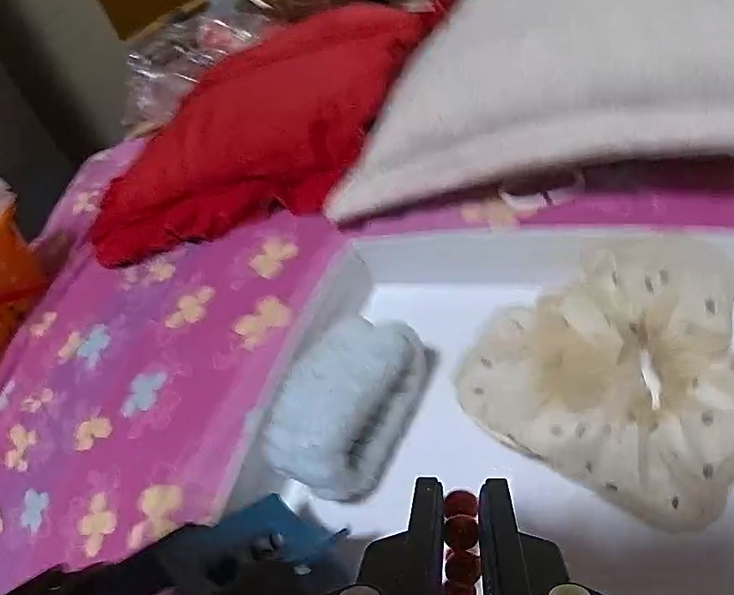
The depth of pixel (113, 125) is 146.6cm.
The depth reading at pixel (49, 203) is 122.0cm.
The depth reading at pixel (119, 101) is 138.1cm.
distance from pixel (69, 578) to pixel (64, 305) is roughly 40.3cm
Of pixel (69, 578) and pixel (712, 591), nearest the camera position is pixel (712, 591).
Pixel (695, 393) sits 15.5cm from the camera.
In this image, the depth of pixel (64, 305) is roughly 49.1cm.
